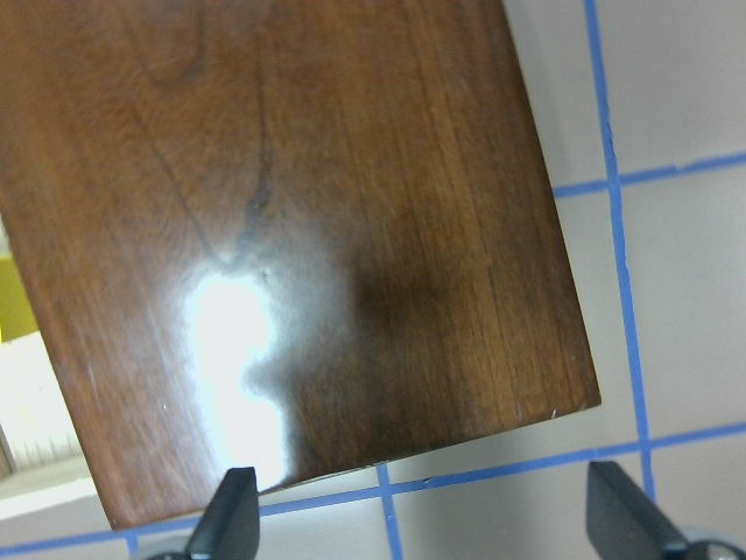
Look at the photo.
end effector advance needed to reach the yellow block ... 6 in.
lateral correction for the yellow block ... Left 9 in.
